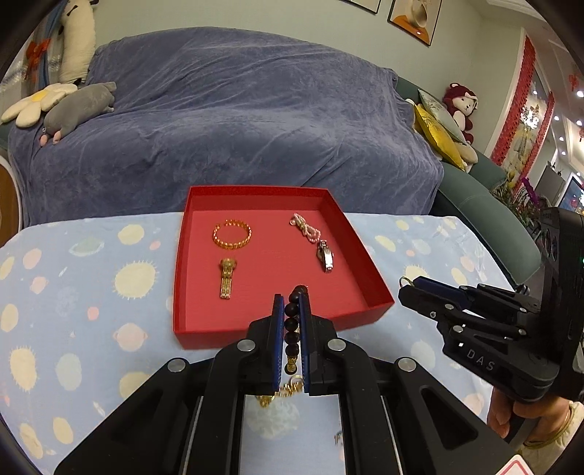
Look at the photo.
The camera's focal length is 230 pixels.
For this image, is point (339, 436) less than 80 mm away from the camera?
no
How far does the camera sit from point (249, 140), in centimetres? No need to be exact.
~72 cm
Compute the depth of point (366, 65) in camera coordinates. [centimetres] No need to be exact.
~113 cm
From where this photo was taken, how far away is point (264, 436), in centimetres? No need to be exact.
~16 cm
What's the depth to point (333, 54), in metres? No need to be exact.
~1.03 m
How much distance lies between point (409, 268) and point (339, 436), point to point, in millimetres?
~306 mm
